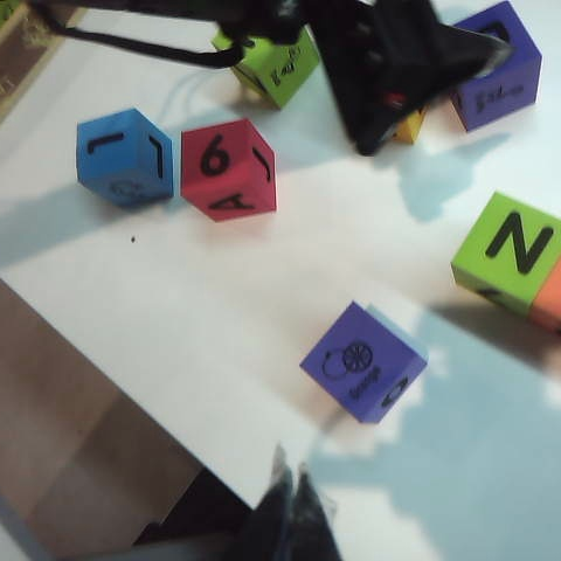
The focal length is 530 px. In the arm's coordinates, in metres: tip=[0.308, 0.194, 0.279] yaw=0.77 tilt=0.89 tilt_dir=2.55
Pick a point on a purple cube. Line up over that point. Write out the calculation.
Purple cube: at (364, 362)
Going straight down, the gripper lands at: (435, 464)
Offset right in the image ≈ -0.035 m
Offset up in the image ≈ 0.057 m
Image right, in the arm's axes = (cos(yaw), sin(yaw)) = (cos(0.77), sin(0.77)) = (0.718, 0.696)
Image up, in the arm's axes = (-sin(yaw), cos(yaw)) = (-0.696, 0.718)
Move = offset right * image right + offset up * image up = -0.035 * (0.718, 0.696) + 0.057 * (-0.696, 0.718) = (-0.065, 0.017) m
Target = tip + move = (0.308, 0.194) + (-0.065, 0.017) = (0.243, 0.211) m
Distance to move = sqrt((-0.065)^2 + 0.017^2) = 0.067 m
Already lined up (within 0.02 m)? 0.067 >= 0.02, so no
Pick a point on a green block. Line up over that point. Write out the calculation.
Green block: at (504, 262)
Going straight down, the gripper lands at: (435, 464)
Offset right in the image ≈ 0.049 m
Offset up in the image ≈ 0.112 m
Image right, in the arm's axes = (cos(yaw), sin(yaw)) = (cos(0.77), sin(0.77)) = (0.718, 0.696)
Image up, in the arm's axes = (-sin(yaw), cos(yaw)) = (-0.696, 0.718)
Move = offset right * image right + offset up * image up = 0.049 * (0.718, 0.696) + 0.112 * (-0.696, 0.718) = (-0.043, 0.115) m
Target = tip + move = (0.308, 0.194) + (-0.043, 0.115) = (0.265, 0.309) m
Distance to move = sqrt((-0.043)^2 + 0.115^2) = 0.123 m
Already lined up (within 0.02 m)? 0.123 >= 0.02, so no
